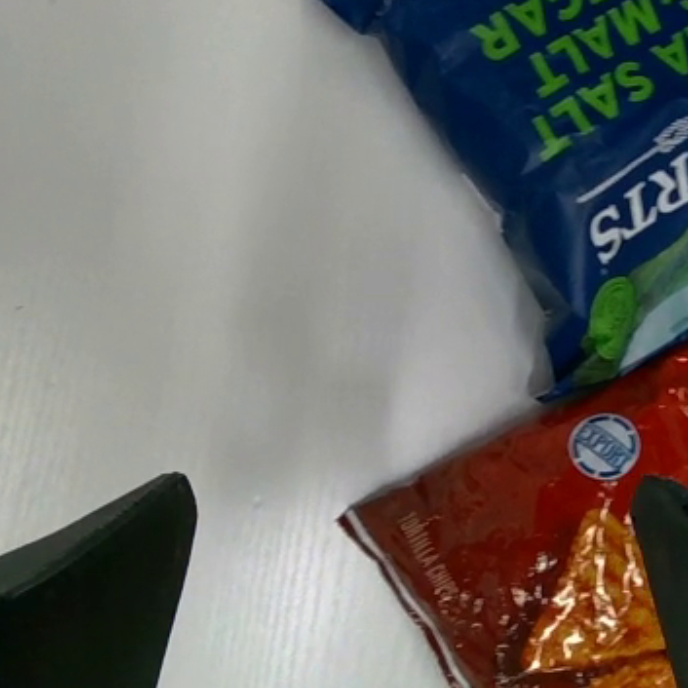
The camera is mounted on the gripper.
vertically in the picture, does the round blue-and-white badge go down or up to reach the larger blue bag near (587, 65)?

up

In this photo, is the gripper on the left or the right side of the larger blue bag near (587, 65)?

left

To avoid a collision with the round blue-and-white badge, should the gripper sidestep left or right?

left

